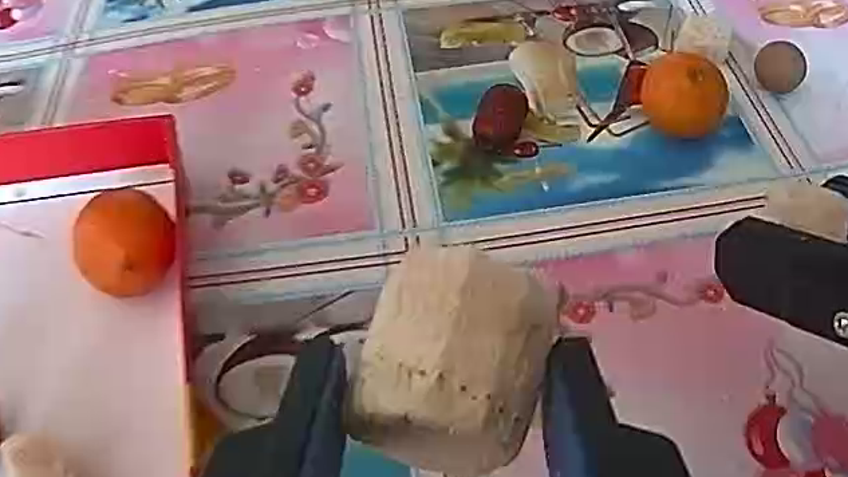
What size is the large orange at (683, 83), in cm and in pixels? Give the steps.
Real size ≈ 3.1 cm
Edge pixels: (683, 52), (683, 137)
Size in pixels = 137 − 52 = 85 px
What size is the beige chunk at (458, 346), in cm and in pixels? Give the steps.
Real size ≈ 3.1 cm
Edge pixels: (419, 466), (488, 258)
Size in pixels = √((488 − 419)² + (466 − 258)²) = 219 px
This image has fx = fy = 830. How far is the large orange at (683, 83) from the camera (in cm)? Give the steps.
Distance from the camera = focal length × real size ÷ size in pixels = 830 × 3.1 ÷ 85 = 30.3 cm
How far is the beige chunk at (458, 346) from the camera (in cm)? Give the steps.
Distance from the camera = focal length × real size ÷ size in pixels = 830 × 3.1 ÷ 219 = 11.7 cm
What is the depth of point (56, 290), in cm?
25.2
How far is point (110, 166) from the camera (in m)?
0.285
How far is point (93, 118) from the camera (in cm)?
32.6
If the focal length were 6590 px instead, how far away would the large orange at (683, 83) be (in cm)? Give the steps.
Distance from the camera = focal length × real size ÷ size in pixels = 6590 × 3.1 ÷ 85 = 240.3 cm
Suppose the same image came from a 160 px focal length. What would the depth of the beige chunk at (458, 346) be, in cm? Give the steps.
Distance from the camera = focal length × real size ÷ size in pixels = 160 × 3.1 ÷ 219 = 2.3 cm
